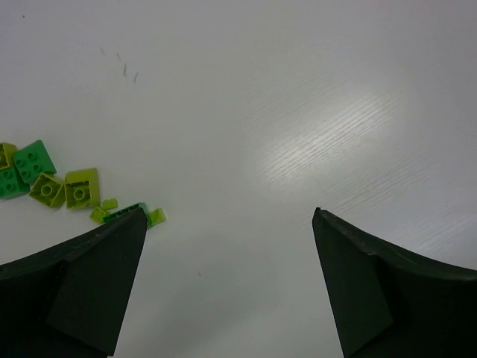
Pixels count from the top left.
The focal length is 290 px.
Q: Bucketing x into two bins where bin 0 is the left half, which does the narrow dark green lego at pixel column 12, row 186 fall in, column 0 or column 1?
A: column 0
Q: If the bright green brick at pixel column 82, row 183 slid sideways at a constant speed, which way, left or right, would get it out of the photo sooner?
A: left
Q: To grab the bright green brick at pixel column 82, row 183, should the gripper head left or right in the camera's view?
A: left
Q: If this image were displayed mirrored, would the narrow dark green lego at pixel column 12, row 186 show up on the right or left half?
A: right
